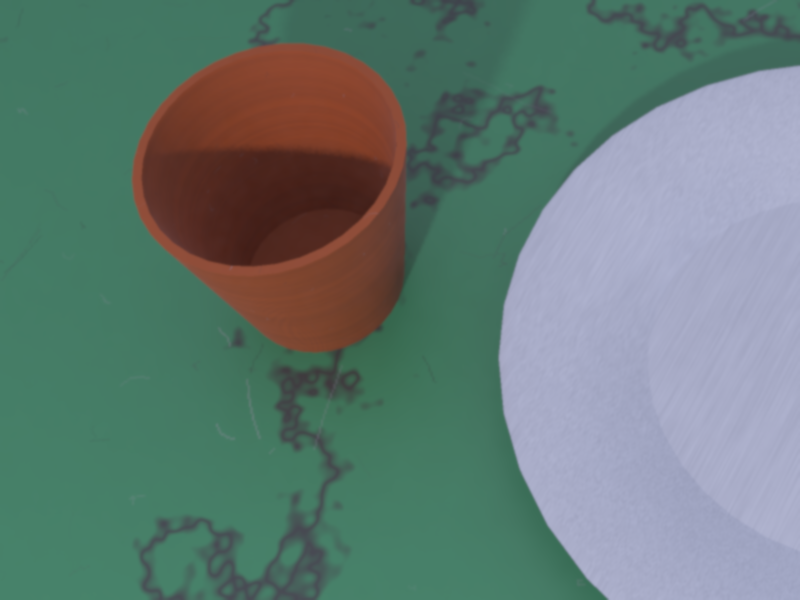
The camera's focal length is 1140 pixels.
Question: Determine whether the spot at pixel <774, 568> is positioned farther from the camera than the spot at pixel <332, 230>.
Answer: no

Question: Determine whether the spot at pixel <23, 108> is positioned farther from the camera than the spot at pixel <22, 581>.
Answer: yes

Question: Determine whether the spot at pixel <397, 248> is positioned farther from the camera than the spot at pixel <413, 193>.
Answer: no

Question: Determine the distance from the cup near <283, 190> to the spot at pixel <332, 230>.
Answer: It's about 2.3 cm.

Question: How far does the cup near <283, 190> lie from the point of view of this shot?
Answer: 40.7 cm.

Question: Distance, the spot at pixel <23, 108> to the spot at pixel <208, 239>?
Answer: The distance is about 13.9 cm.

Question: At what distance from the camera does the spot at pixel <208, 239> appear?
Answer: Roughly 38.3 cm from the viewpoint.

